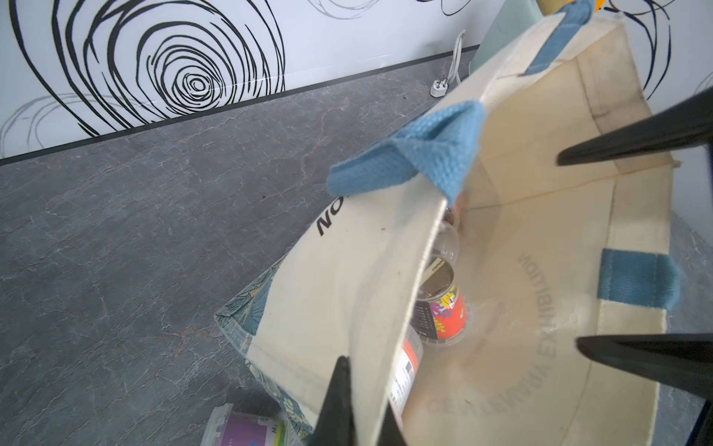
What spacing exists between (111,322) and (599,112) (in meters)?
0.493

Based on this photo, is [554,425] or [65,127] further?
[65,127]

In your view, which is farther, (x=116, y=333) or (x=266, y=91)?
(x=266, y=91)

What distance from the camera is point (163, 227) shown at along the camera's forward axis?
31.4 cm

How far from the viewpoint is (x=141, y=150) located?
0.353 metres

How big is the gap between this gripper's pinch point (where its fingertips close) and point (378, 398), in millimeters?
31

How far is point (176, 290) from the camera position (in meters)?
0.286

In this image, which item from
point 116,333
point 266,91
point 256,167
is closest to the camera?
point 116,333

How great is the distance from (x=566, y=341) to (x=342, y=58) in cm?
53.6

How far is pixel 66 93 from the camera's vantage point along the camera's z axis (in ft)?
1.071

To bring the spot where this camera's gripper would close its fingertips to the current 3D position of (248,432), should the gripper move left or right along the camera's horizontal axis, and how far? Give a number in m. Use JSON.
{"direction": "left", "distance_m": 0.086}

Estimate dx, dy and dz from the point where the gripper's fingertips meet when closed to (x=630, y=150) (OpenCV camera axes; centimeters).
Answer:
(12.1, -8.1, 1.4)

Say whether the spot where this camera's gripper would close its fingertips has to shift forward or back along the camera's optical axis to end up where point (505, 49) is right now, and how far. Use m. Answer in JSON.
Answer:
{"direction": "forward", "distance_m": 0.042}

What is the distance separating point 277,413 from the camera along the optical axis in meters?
0.254

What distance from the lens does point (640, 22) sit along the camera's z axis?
49.1cm

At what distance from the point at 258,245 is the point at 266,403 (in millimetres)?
166

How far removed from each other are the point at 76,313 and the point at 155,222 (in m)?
0.112

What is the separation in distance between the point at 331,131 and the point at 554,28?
324 millimetres

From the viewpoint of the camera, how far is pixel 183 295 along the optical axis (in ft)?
0.935

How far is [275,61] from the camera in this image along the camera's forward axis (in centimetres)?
43.8

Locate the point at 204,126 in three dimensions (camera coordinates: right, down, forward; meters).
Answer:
(-0.233, -0.144, 0.388)

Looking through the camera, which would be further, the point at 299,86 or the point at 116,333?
the point at 299,86

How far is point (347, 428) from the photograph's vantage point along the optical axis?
0.062 meters

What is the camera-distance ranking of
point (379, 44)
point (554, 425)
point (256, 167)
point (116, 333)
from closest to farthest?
point (554, 425) < point (116, 333) < point (256, 167) < point (379, 44)

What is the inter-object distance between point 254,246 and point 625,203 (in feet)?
1.245

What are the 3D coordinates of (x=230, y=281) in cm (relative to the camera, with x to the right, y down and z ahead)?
(-14.9, 6.3, 30.0)

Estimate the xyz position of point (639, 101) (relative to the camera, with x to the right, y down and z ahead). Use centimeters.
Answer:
(21.3, -8.7, 18.6)
